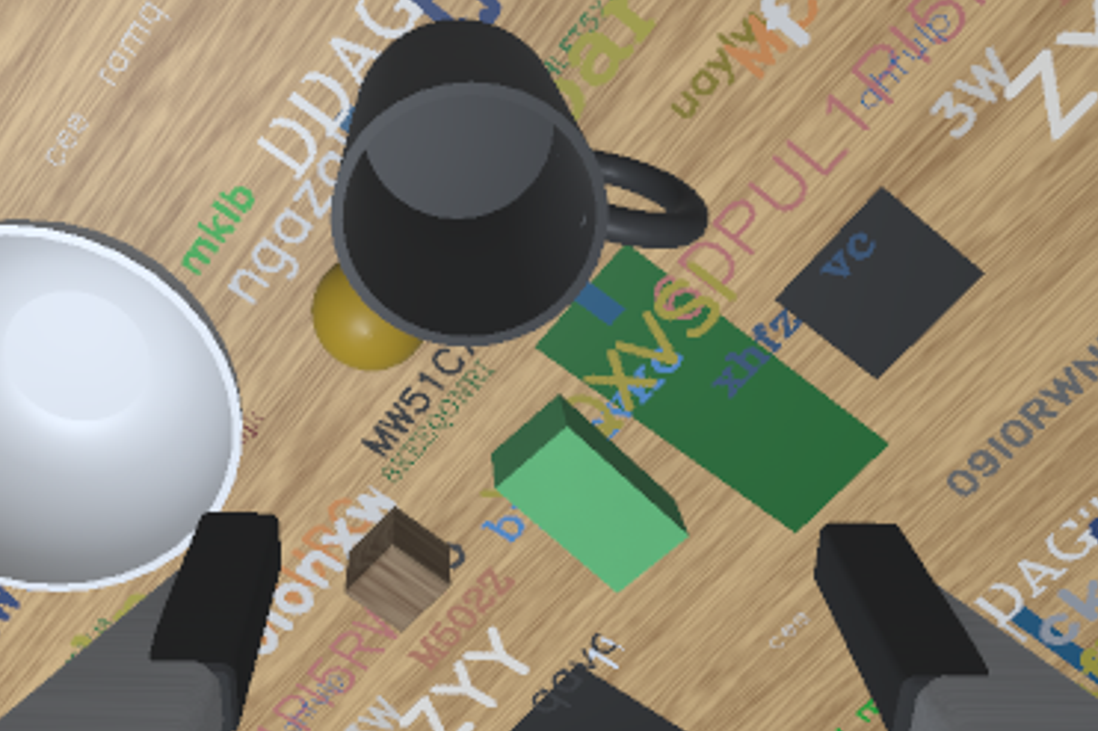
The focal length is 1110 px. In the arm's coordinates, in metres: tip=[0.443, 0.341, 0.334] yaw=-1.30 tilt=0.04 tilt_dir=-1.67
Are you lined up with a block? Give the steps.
Block: pixel (587, 495)
Going straight down, the gripper lands at: (467, 92)
Error right in the image ~ 0.042 m
Error up in the image ~ -0.139 m
Image right, in the arm's axes = (cos(yaw), sin(yaw)) = (cos(-1.30), sin(-1.30)) = (0.267, -0.964)
Image up, in the arm's axes = (-sin(yaw), cos(yaw)) = (0.964, 0.267)
Move = error right * image right + error up * image up = 0.042 * (0.267, -0.964) + (-0.139) * (0.964, 0.267) = (-0.123, -0.078) m
Goal = tip + move = (0.443, 0.341) + (-0.123, -0.078) = (0.320, 0.263) m
Distance to move = sqrt((-0.123)**2 + (-0.078)**2) = 0.146 m
Lined up (within 0.02 m)? 0.146 >= 0.02, so no
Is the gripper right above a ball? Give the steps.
Ball: pixel (356, 327)
Going straight down, the gripper lands at: (467, 92)
Error right in the image ~ -0.036 m
Error up in the image ~ -0.067 m
Image right, in the arm's axes = (cos(yaw), sin(yaw)) = (cos(-1.30), sin(-1.30)) = (0.267, -0.964)
Image up, in the arm's axes = (-sin(yaw), cos(yaw)) = (0.964, 0.267)
Move = error right * image right + error up * image up = -0.036 * (0.267, -0.964) + (-0.067) * (0.964, 0.267) = (-0.074, 0.017) m
Goal = tip + move = (0.443, 0.341) + (-0.074, 0.017) = (0.369, 0.358) m
Distance to move = sqrt((-0.074)**2 + 0.017**2) = 0.076 m
Lined up (within 0.02 m)? 0.076 >= 0.02, so no
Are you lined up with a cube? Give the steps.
Cube: pixel (398, 569)
Going straight down, the gripper lands at: (467, 92)
Error right in the image ~ -0.025 m
Error up in the image ~ -0.167 m
Image right, in the arm's axes = (cos(yaw), sin(yaw)) = (cos(-1.30), sin(-1.30)) = (0.267, -0.964)
Image up, in the arm's axes = (-sin(yaw), cos(yaw)) = (0.964, 0.267)
Move = error right * image right + error up * image up = -0.025 * (0.267, -0.964) + (-0.167) * (0.964, 0.267) = (-0.168, -0.020) m
Goal = tip + move = (0.443, 0.341) + (-0.168, -0.020) = (0.275, 0.321) m
Distance to move = sqrt((-0.168)**2 + (-0.020)**2) = 0.169 m
Lined up (within 0.02 m)? 0.169 >= 0.02, so no
